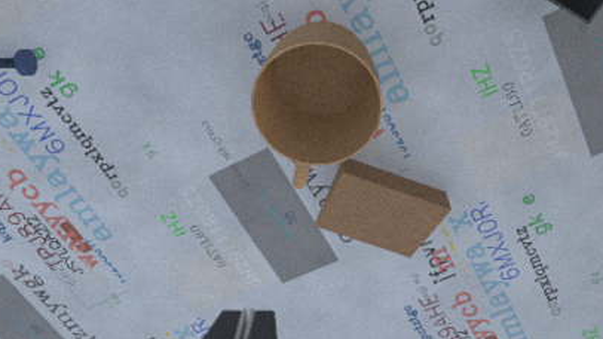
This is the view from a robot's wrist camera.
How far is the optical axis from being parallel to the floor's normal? about 28 degrees
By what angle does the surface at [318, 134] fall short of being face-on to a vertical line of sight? about 86 degrees
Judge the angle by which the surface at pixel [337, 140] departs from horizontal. about 88 degrees
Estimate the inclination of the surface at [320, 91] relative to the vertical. about 90 degrees
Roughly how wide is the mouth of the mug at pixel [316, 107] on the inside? about 78 mm
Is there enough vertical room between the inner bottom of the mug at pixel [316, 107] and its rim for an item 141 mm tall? no
